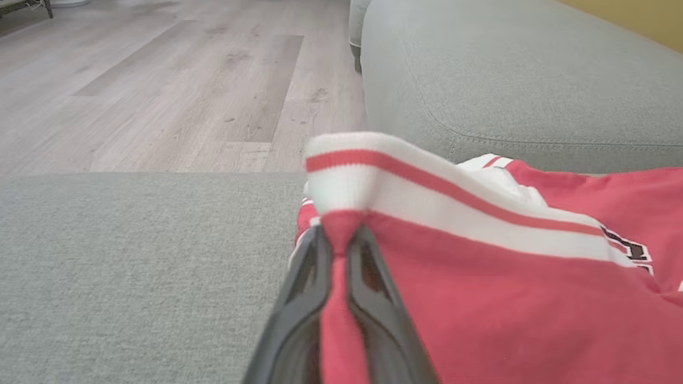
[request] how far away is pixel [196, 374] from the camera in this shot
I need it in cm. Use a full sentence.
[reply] Looking through the camera, pixel [196, 374] is about 17.0 cm away.
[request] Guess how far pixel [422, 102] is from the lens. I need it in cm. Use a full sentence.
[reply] The estimated depth of pixel [422, 102] from the camera is 57.7 cm.
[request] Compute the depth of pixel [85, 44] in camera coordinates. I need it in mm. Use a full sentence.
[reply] The range from the camera to pixel [85, 44] is 1924 mm.
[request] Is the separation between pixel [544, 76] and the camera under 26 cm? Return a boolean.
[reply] False
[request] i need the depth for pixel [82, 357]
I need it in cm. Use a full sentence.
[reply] From the viewpoint of this photo, pixel [82, 357] is 17.7 cm away.
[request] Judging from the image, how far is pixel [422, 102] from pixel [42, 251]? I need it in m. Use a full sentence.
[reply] Pixel [422, 102] and pixel [42, 251] are 0.467 m apart.
